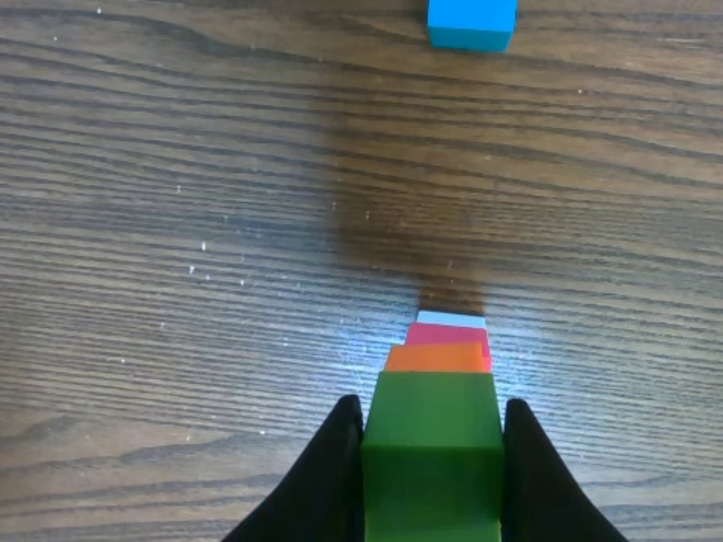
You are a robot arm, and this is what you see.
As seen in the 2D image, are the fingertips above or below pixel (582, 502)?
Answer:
above
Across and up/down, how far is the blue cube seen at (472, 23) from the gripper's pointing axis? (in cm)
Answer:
right: 1.0 cm, then up: 7.1 cm
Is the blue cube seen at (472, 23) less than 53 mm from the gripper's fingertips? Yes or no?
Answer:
no
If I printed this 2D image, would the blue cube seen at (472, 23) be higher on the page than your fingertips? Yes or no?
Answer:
yes
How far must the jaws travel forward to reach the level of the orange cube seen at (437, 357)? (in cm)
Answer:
about 2.0 cm
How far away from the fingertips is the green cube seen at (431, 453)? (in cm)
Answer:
about 2.0 cm
